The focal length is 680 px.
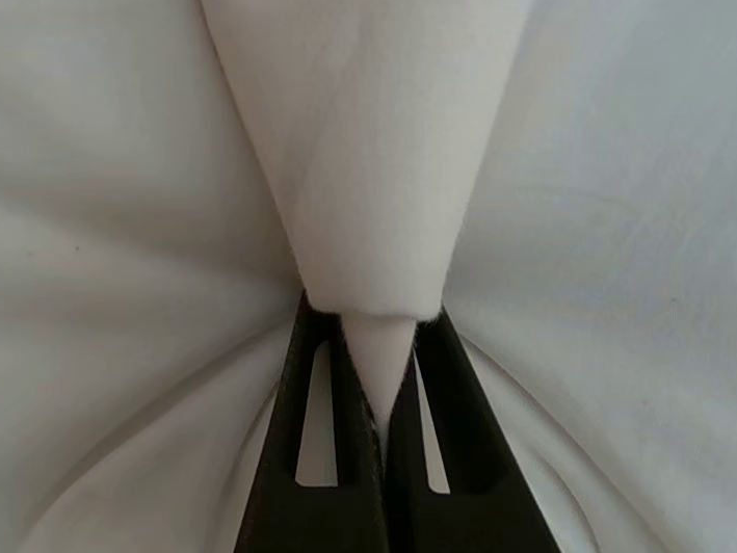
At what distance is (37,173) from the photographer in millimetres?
142

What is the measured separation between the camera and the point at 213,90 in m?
0.141

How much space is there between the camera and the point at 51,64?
0.442 ft

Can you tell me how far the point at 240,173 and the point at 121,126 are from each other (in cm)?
2.6

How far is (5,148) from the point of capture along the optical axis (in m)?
0.141

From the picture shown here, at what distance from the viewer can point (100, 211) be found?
0.470 ft

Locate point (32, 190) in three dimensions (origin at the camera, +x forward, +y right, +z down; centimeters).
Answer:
(14.3, -7.4, -1.9)

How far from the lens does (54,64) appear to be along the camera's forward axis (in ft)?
0.442

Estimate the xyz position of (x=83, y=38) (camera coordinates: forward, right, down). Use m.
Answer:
(0.135, -0.058, -0.048)

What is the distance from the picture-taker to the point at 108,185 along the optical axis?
0.140 metres

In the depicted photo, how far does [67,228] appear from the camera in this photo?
144 mm

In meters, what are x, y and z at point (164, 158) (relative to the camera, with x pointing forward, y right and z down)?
(0.138, -0.043, -0.024)

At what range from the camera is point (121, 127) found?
0.447ft
